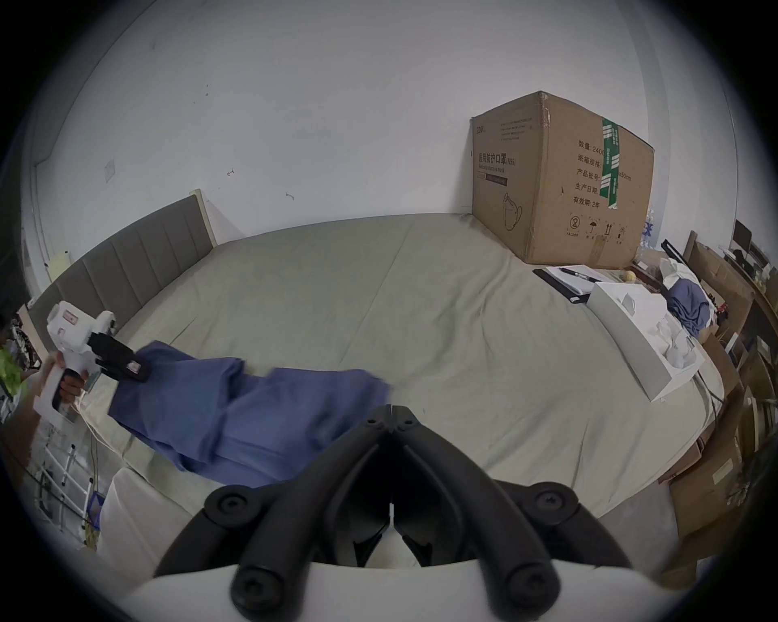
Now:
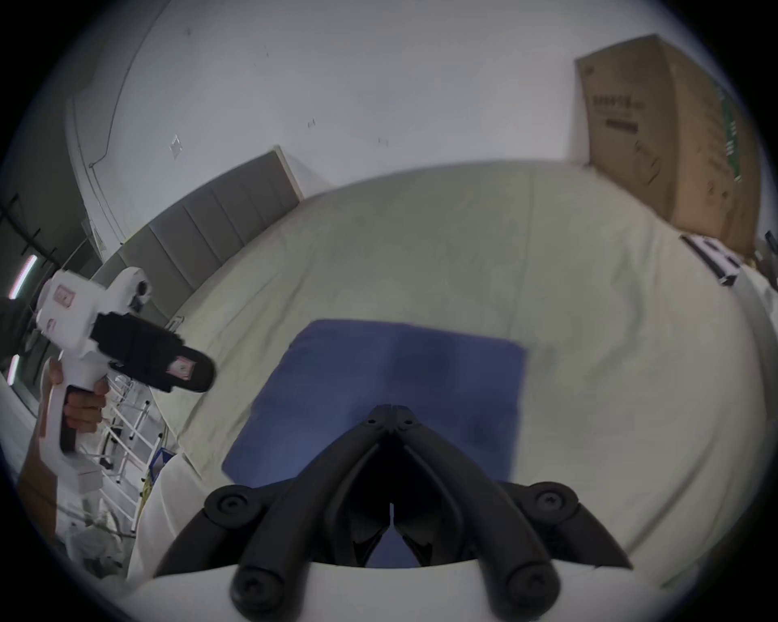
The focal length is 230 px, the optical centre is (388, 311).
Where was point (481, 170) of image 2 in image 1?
[367, 227]
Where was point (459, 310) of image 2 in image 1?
[312, 349]
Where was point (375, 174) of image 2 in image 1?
[281, 226]
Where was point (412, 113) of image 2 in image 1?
[317, 172]
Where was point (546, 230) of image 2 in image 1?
[394, 284]
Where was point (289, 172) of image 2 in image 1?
[206, 217]
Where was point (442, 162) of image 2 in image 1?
[339, 217]
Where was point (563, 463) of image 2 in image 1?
hidden
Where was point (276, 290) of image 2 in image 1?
[191, 335]
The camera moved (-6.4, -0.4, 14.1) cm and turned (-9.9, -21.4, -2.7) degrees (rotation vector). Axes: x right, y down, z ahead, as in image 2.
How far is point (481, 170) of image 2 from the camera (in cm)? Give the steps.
In image 1: (367, 227)
Lens distortion: too large to triangulate
Depth ≈ 66.4 cm
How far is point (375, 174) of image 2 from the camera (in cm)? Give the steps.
In image 1: (281, 226)
Lens distortion: too large to triangulate
Depth ≈ 100.8 cm
